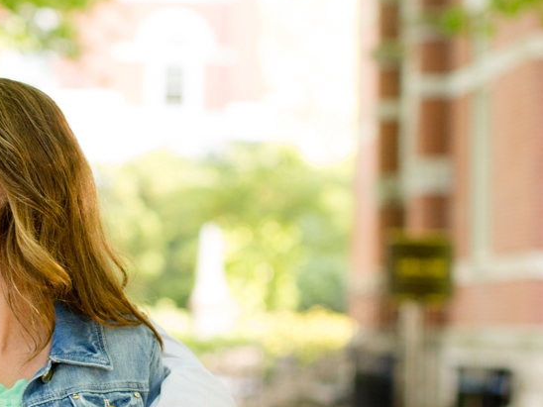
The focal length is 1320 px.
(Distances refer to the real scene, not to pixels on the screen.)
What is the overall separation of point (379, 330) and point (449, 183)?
3.10 meters

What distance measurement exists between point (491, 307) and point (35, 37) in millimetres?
6706

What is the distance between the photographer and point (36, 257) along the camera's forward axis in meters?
2.09

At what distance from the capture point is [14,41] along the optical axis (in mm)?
16382

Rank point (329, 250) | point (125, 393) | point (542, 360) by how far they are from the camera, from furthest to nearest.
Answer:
point (329, 250), point (542, 360), point (125, 393)

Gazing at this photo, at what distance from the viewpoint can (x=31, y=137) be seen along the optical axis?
2132 millimetres

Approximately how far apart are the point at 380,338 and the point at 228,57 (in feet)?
92.4

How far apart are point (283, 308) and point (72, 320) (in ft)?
115

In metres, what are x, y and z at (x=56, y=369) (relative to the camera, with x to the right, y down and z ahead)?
(-0.35, 0.27, 2.14)

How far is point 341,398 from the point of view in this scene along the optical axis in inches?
852

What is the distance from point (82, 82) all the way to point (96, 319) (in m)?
46.5

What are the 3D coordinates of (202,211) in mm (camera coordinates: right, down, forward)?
(-1927, 224, 36919)

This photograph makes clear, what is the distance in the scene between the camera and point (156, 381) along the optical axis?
7.50 feet

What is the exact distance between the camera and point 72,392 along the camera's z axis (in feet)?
6.94

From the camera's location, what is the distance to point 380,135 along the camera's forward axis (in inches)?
860

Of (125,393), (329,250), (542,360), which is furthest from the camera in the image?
(329,250)

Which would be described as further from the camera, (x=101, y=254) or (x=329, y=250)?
(x=329, y=250)

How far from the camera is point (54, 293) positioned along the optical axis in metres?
2.19

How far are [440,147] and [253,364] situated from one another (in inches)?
351

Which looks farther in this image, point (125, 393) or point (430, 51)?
point (430, 51)

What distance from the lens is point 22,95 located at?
7.05 ft

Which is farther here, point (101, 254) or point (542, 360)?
point (542, 360)

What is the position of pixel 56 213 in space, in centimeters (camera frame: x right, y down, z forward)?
(-35, 2, 216)
